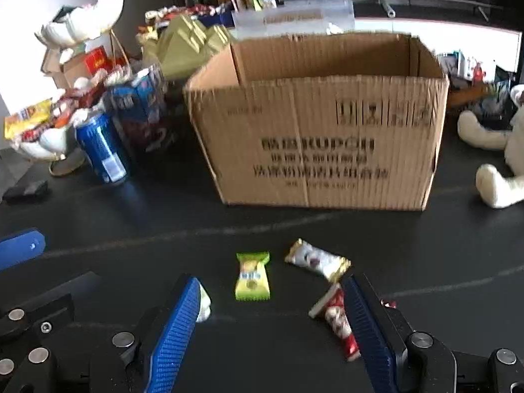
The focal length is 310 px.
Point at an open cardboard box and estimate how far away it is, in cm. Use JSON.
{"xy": [318, 132], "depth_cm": 26.2}
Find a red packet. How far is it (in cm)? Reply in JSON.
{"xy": [335, 320], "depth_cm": 22.1}
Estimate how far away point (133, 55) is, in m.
2.64
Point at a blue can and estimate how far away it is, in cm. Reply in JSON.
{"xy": [103, 149], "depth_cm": 39.7}
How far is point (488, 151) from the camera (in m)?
0.35
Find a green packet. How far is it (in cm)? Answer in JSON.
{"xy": [253, 276], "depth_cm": 27.3}
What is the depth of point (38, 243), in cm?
14.8
